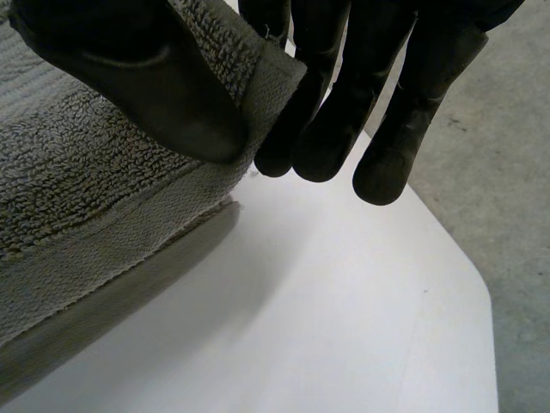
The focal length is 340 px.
[request] How much distance separates the camera from point <493, 150>?
[reply] Close to 17.9 in.
[request] How far is point <528, 86> from me, looking through this camera?
[reply] Roughly 16.3 in.
[request] Point <418, 174> — depth?
[reply] 20.2 in, roughly.
[request] What's the distance to point <502, 98> from the camera position?
[reply] It's roughly 17.0 in from the lens.
[request] Estimate the distance that separates point <505, 70> and point <493, 150>.
[reply] They're about 4.0 in apart.
[request] Could you estimate how far point <505, 70> is from the camera?
[reply] About 16.6 in from the camera.
